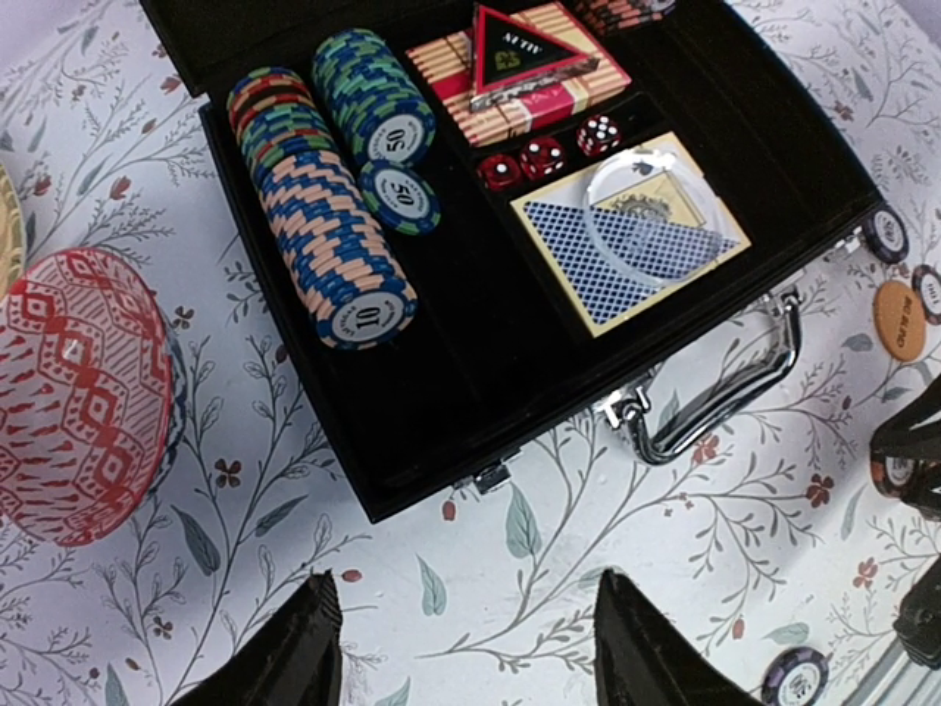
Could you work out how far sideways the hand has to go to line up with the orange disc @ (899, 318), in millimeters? right: 251 mm
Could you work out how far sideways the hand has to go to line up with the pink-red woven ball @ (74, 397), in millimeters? left: 187 mm
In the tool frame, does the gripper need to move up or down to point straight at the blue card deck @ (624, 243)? up
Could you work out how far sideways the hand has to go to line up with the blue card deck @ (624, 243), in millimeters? right: 62 mm
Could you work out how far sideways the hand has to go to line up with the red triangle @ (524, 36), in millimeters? right: 26 mm
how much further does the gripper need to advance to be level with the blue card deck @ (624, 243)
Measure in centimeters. about 12.6 cm
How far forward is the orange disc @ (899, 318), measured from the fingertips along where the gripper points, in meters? about 0.141 m
